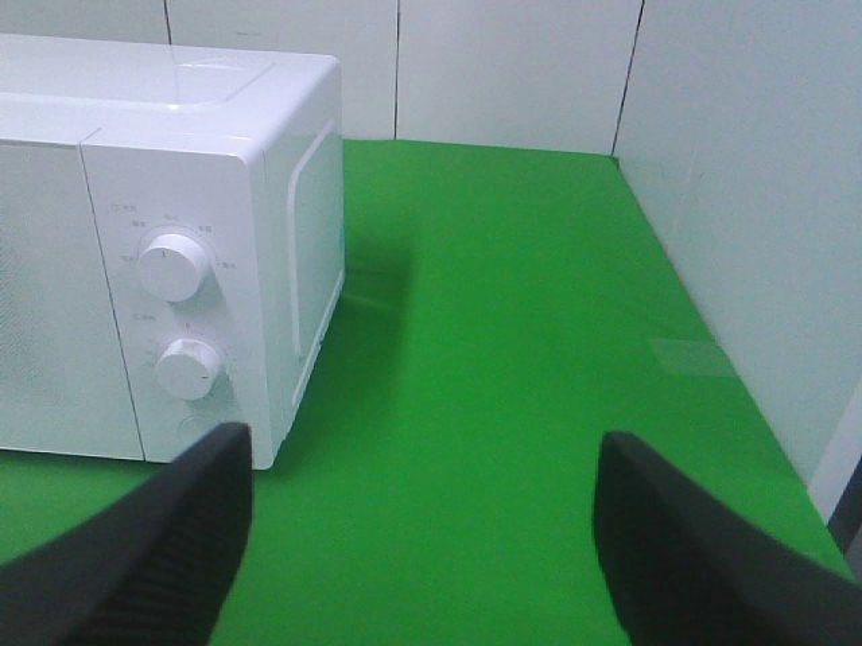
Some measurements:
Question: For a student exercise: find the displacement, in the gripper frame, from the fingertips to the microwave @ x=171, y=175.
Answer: 13.6 centimeters to the left, 0.3 centimeters up, 27.0 centimeters forward

